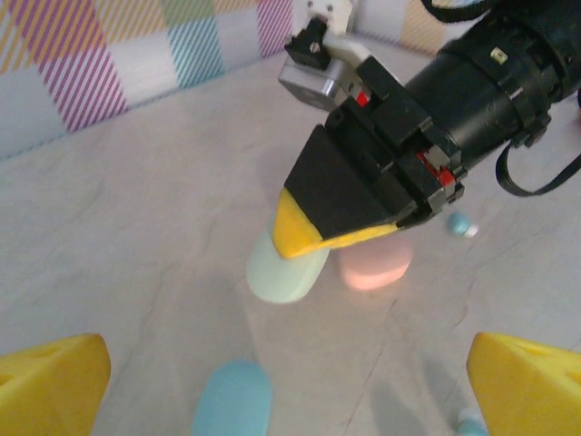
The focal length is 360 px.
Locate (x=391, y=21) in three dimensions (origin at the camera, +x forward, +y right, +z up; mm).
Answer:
(723, 218, 405)

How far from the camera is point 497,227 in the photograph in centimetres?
33.6

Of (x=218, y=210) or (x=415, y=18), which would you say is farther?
(x=415, y=18)

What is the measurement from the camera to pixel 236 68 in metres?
0.621

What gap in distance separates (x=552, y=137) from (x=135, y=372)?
532 mm

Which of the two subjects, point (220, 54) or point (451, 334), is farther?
point (220, 54)

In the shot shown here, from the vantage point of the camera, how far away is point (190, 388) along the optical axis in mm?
231

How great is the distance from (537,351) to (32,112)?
52.6cm

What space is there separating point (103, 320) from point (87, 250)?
0.256 ft

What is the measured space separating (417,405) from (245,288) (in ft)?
0.478

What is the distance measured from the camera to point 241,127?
459 millimetres

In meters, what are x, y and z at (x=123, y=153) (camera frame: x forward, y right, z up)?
(0.419, -0.190, 0.078)

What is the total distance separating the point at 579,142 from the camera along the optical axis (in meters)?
0.441

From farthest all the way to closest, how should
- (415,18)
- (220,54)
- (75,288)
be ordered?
(415,18) → (220,54) → (75,288)

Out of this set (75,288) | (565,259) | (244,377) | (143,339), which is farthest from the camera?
(565,259)

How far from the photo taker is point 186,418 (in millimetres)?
219

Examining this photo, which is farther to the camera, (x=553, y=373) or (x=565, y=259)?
(x=565, y=259)

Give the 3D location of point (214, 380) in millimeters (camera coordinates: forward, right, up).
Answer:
(212, -42, -96)

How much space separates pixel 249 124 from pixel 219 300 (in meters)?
0.263

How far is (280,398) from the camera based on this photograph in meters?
0.228

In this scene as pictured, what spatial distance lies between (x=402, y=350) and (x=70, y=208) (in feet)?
1.081

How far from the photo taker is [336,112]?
177mm

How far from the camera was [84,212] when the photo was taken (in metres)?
0.347
